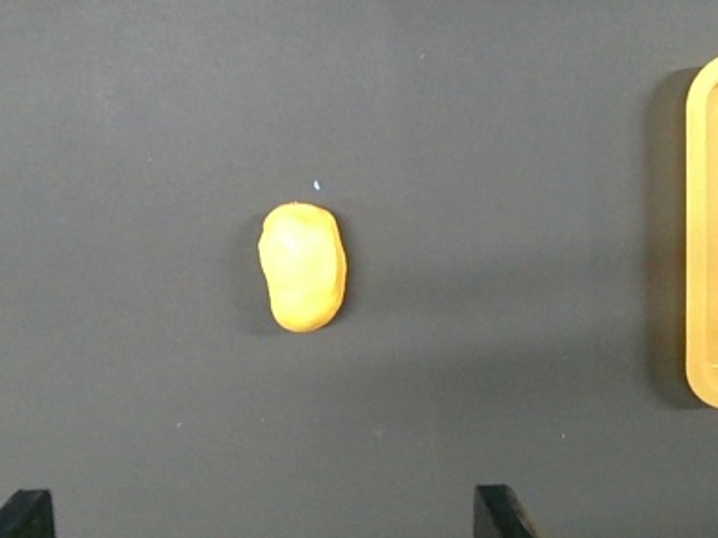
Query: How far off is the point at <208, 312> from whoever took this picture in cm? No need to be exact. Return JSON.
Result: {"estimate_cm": 55}
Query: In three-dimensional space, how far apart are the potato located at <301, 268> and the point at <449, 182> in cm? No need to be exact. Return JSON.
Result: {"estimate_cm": 13}
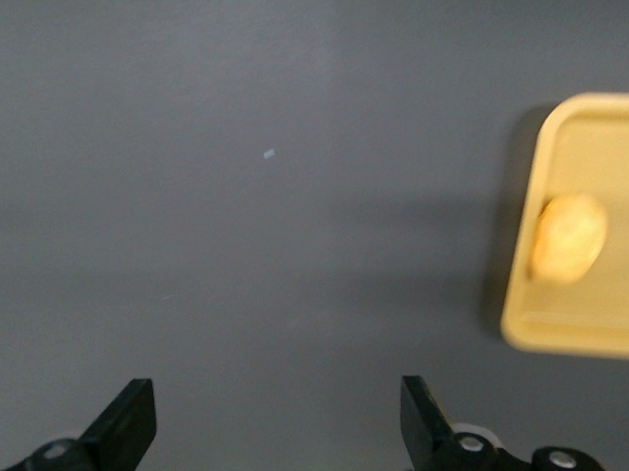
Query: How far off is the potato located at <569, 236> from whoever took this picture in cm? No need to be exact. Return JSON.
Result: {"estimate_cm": 41}
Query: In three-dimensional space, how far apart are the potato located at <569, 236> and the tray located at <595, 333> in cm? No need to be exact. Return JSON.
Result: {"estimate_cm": 14}
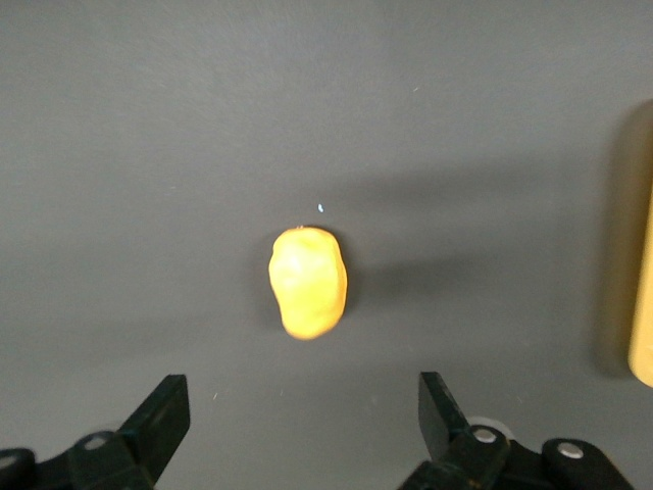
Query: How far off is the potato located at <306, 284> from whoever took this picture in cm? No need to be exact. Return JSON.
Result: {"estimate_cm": 30}
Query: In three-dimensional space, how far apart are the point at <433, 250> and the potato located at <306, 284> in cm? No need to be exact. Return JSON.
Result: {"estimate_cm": 12}
